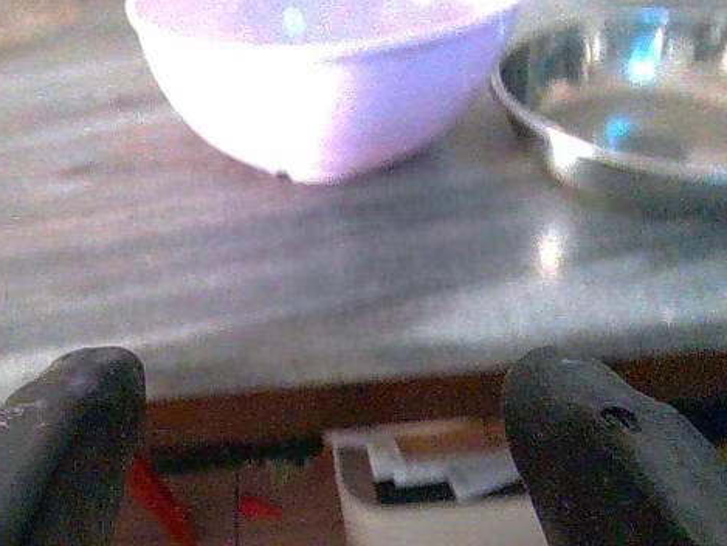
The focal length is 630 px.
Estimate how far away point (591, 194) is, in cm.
21.0
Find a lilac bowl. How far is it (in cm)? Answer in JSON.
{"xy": [320, 61], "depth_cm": 17.1}
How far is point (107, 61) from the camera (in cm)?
34.4
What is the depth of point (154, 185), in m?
0.24
